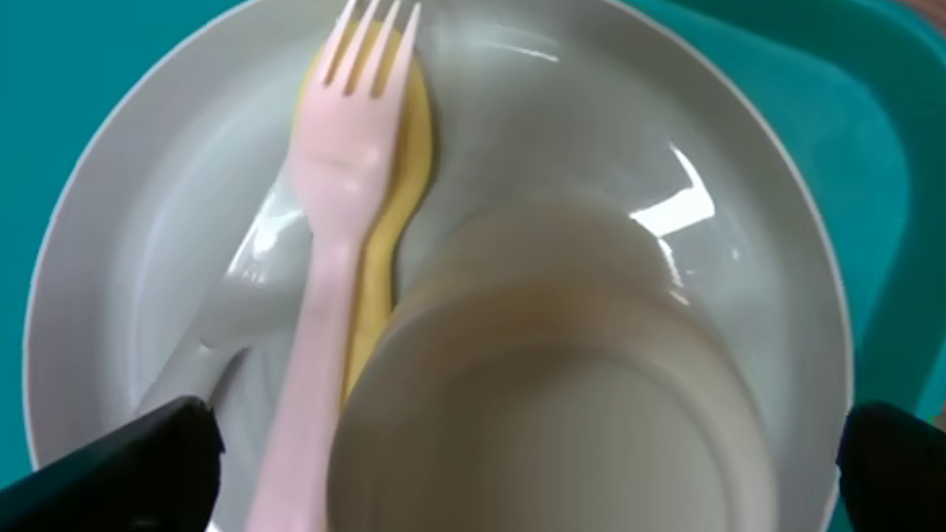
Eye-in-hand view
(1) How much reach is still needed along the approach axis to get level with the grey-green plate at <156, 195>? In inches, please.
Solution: about 3.0 in
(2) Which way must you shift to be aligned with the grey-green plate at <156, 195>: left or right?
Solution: left
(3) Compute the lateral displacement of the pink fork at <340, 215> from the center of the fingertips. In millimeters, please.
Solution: left 43 mm
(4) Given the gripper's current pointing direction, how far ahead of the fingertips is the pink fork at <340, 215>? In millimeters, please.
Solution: about 64 mm
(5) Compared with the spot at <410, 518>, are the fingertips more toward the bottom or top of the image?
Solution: top
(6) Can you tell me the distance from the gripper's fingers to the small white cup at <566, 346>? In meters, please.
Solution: about 0.023 m
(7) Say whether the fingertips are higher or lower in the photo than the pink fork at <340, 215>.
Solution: lower
